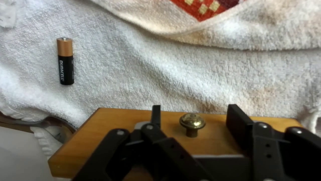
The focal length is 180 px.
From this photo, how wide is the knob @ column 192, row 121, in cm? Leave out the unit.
2
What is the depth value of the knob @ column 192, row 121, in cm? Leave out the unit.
15
